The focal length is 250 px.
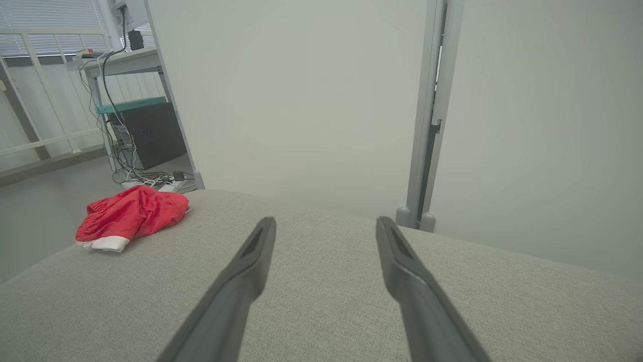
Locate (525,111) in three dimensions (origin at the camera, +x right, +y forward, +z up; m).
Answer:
(0.430, 0.505, 0.189)

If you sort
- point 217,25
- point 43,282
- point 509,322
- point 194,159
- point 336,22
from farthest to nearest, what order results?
point 194,159 → point 217,25 → point 336,22 → point 43,282 → point 509,322

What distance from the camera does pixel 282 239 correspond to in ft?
1.368

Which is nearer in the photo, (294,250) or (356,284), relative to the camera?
(356,284)

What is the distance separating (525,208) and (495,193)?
73mm

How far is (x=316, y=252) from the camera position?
1.251 feet

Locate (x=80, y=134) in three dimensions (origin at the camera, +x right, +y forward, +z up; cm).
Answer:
(-239.1, 238.2, 66.6)

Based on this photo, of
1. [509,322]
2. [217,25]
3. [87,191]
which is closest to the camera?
[509,322]

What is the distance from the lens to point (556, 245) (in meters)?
0.577

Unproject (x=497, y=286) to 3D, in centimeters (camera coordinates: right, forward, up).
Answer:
(22.3, 30.8, -10.7)

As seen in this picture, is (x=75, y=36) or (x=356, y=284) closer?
(x=356, y=284)

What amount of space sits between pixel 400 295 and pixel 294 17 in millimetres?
798

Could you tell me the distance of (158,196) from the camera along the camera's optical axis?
1.564 ft

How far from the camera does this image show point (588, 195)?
50.3cm

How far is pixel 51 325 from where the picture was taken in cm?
30.0

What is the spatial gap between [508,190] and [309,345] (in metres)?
0.595

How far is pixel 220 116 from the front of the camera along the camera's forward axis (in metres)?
0.958

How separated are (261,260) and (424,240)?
38.6cm

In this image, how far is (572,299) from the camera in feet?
0.938

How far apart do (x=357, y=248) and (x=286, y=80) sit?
0.607 meters

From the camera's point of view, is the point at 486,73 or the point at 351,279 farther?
the point at 486,73

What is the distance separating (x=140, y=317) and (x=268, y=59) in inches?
29.30

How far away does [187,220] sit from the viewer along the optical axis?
49.6 cm
